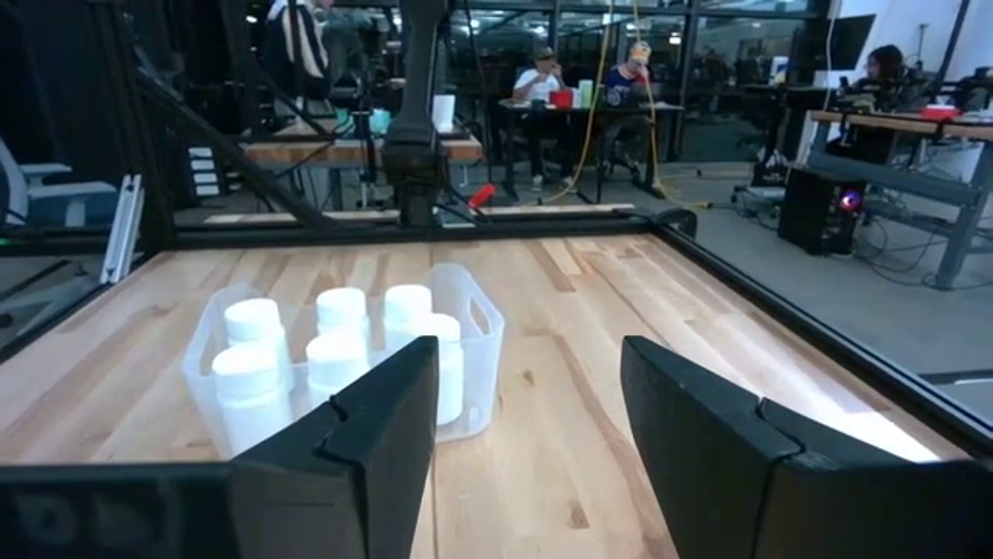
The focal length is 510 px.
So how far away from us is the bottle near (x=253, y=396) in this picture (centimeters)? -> 28.3 cm
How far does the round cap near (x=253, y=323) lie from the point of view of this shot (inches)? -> 11.5 in
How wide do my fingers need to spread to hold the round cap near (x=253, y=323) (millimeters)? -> 28 mm
